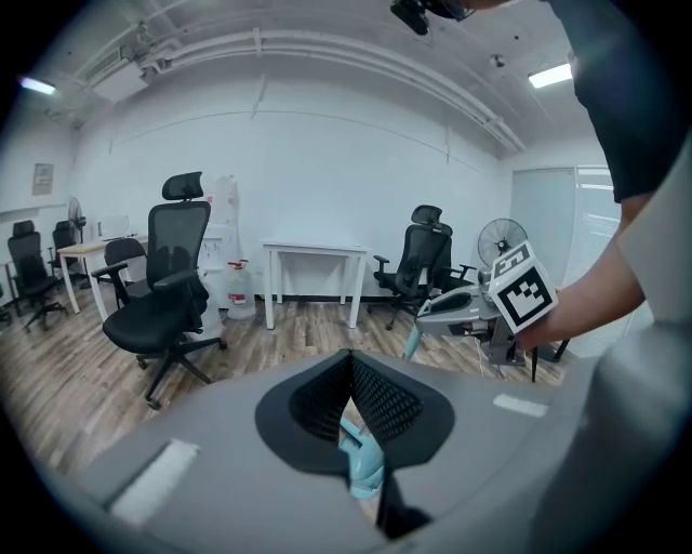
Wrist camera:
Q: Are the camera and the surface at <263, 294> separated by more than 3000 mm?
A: no
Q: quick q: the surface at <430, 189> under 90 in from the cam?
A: yes
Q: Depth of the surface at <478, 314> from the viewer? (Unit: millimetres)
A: Estimated at 169 mm.
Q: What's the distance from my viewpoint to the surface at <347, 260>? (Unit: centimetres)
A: The camera is 174.3 cm from the surface at <347, 260>.
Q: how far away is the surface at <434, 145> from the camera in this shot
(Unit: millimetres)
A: The camera is 1562 mm from the surface at <434, 145>.
